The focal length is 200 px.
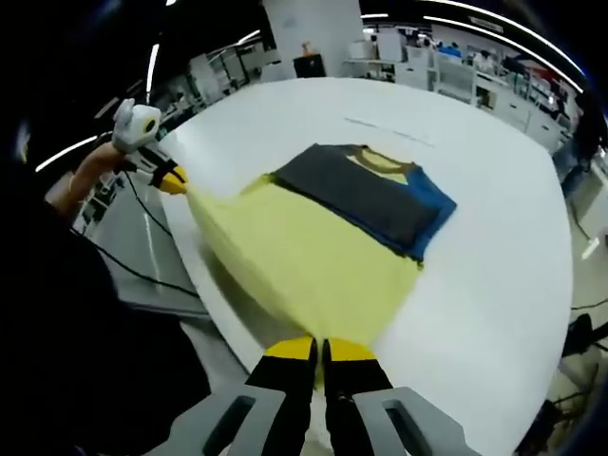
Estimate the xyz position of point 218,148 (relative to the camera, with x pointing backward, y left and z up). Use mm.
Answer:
(-585, 340, 338)

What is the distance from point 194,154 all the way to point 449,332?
0.900 meters

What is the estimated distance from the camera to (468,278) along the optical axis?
214 mm

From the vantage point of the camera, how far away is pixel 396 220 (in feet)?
0.926

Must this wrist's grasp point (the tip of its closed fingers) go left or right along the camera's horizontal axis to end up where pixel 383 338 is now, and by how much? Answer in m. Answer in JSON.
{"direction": "right", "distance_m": 0.066}

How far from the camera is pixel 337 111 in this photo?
565 millimetres

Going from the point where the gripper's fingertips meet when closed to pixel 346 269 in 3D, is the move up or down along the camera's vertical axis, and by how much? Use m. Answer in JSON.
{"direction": "up", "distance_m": 0.026}

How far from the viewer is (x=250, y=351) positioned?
8.77 inches

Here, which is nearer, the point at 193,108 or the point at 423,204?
the point at 423,204

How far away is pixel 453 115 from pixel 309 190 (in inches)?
25.15

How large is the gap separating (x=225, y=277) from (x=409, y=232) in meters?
0.286

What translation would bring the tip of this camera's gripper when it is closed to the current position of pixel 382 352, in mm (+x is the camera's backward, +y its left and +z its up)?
(-67, -63, -65)

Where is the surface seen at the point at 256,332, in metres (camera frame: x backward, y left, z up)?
(-0.236, 0.076, -0.112)

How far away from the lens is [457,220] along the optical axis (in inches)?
10.44

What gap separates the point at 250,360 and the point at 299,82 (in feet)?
4.906

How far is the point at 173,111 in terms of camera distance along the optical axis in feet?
10.736

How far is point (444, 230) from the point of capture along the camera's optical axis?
10.28 inches

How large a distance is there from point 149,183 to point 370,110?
2.099 ft

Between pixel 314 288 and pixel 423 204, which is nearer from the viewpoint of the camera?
pixel 314 288

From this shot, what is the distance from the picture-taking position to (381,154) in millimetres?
380

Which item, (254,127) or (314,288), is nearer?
(314,288)

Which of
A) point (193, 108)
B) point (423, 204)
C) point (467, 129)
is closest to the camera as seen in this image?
point (423, 204)

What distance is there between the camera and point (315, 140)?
0.464 meters

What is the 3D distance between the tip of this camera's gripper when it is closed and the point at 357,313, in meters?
0.094

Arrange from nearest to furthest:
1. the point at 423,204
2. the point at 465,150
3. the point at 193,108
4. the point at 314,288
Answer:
the point at 314,288 < the point at 423,204 < the point at 465,150 < the point at 193,108

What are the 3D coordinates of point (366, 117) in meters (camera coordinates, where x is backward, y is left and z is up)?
(-0.508, -0.153, 0.388)

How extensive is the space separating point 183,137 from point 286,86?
719 millimetres
